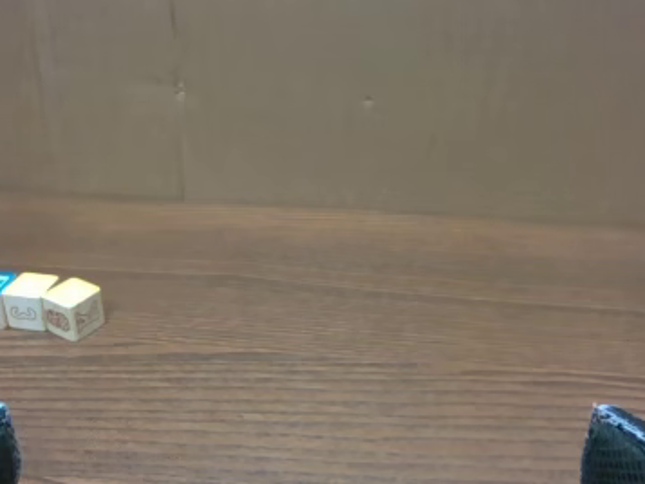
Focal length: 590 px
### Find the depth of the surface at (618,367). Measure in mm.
roughly 420 millimeters

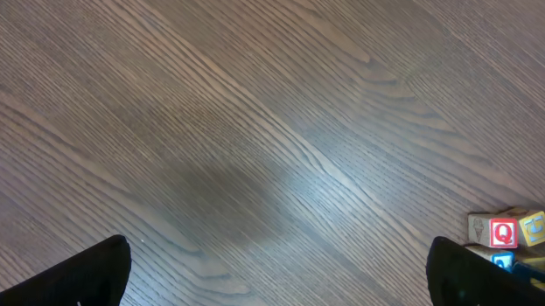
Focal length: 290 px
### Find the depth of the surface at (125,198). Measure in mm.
roughly 299 millimeters

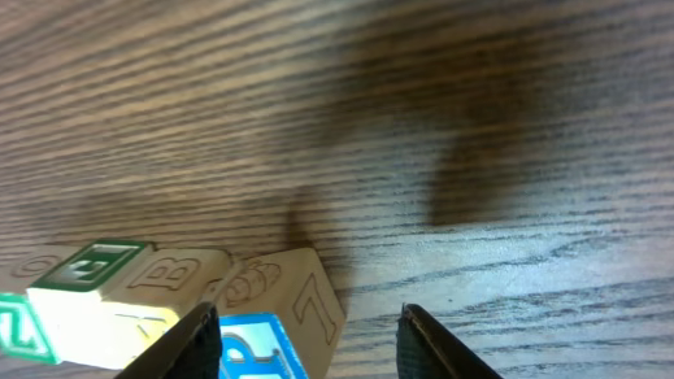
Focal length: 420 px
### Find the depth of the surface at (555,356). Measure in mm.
roughly 122 millimeters

